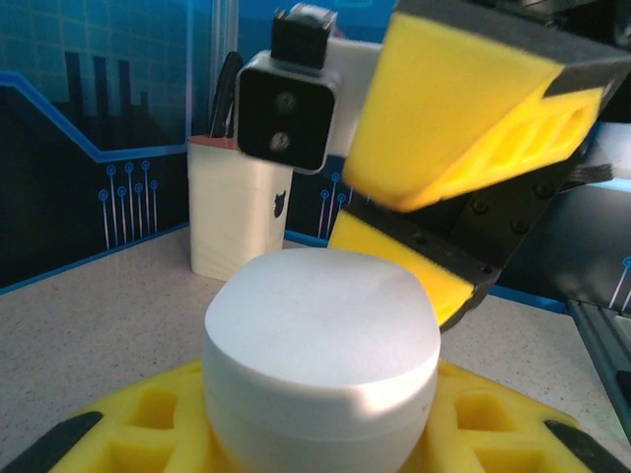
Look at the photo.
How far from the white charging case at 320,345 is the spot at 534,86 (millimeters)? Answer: ~56 mm
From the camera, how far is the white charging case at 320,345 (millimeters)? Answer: ~53 mm
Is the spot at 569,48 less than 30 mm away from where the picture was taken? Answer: No
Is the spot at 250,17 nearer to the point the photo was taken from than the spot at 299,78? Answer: No
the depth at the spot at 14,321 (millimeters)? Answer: ~428 mm
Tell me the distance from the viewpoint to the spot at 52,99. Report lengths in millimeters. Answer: ~516 mm
